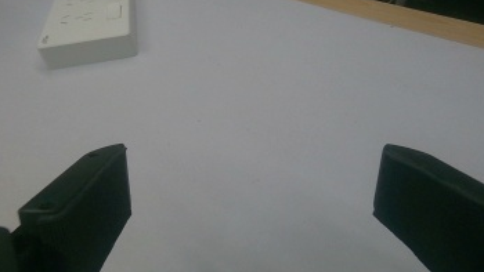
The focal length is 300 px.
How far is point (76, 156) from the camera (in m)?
0.210
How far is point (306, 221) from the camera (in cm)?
17.0
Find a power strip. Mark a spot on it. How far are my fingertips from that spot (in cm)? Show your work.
Where the fingertips would meet: at (241, 156), depth ≈ 11.2 cm
Power strip: at (89, 36), depth ≈ 28.0 cm
Forward = object depth - fingertip depth = 28.0 - 11.2 = 16.8 cm
Right of the fingertips ≈ -12.9 cm
Down from the fingertips ≈ -10.3 cm
Distance = √(forward² + right² + down²) = √(16.8² + (-12.9)² + (-10.3)²) = 23.6 cm
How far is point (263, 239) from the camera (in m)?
0.164
